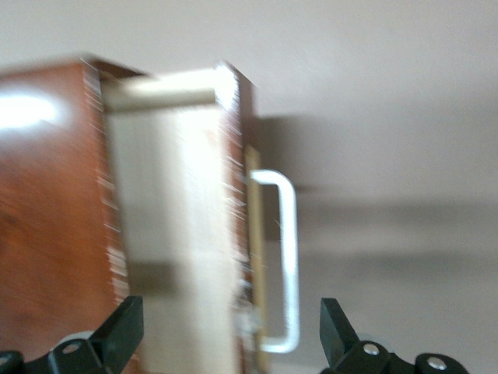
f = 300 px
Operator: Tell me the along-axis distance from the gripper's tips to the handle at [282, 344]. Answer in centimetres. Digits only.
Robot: 10.0
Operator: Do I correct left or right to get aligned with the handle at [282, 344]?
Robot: right
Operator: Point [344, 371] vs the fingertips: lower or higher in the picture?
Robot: lower
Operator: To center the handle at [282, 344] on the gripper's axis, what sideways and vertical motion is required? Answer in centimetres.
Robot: 3.9 to the right; 8.6 down
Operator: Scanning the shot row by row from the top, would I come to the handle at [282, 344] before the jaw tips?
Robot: no
